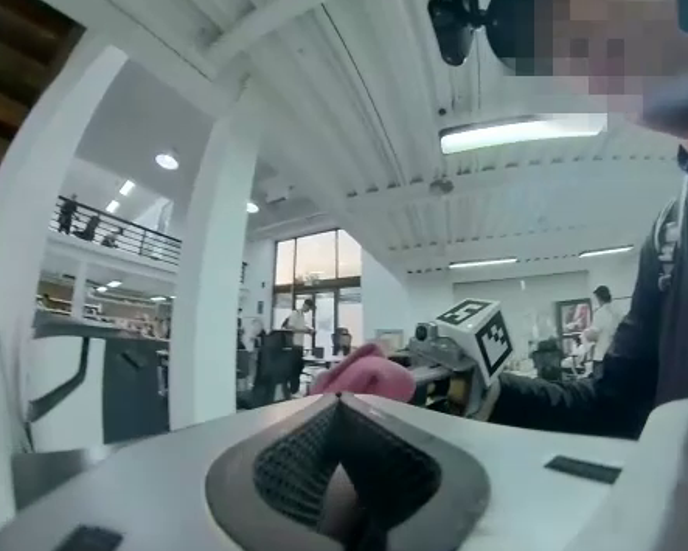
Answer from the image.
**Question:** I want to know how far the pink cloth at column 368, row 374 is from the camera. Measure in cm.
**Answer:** 17.9

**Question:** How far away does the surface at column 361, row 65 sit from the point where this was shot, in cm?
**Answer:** 115.3

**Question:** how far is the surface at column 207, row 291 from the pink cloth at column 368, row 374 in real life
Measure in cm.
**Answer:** 93.4

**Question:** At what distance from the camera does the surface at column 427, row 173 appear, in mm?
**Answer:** 2171

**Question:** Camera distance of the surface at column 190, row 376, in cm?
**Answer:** 80.2

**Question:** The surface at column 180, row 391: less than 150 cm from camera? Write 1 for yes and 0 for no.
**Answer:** 1

